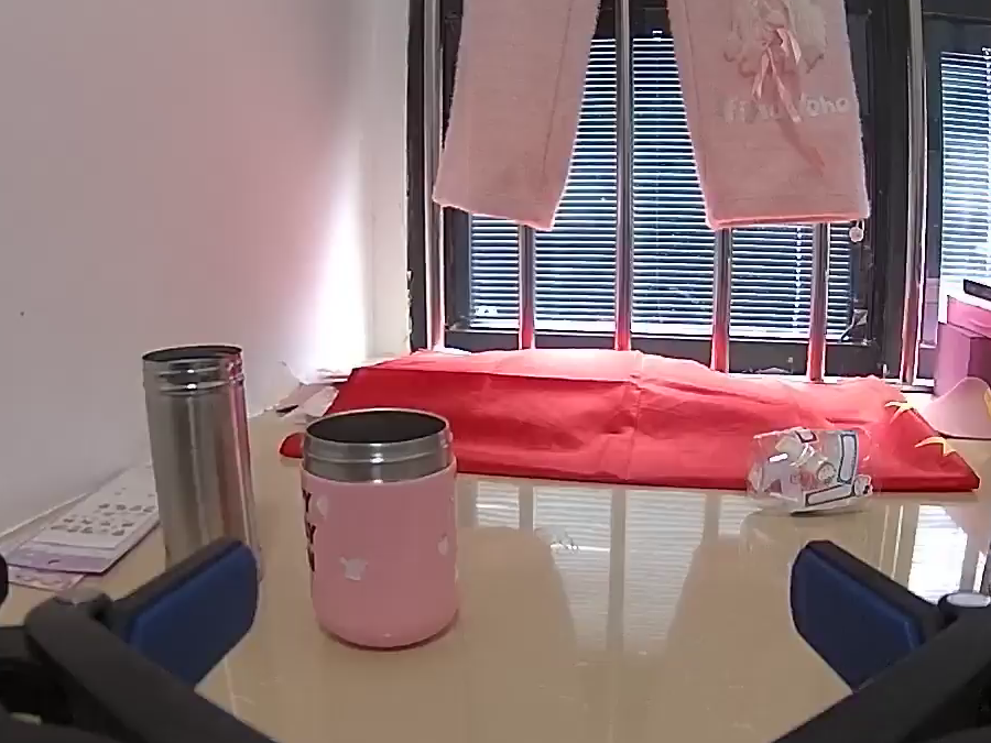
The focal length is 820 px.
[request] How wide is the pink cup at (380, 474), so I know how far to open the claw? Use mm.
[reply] Around 78 millimetres.
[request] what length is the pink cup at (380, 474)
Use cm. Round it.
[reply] Around 13 centimetres.
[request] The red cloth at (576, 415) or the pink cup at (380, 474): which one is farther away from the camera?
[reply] The red cloth.
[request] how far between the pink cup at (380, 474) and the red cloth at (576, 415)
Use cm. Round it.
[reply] Around 46 centimetres.
